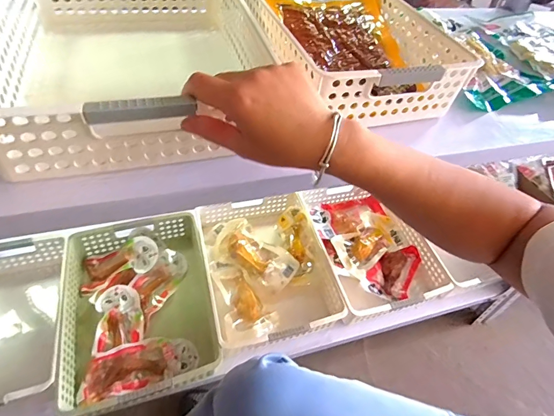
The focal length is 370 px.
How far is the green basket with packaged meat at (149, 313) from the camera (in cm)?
75.4
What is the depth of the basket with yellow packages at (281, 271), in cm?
84.1
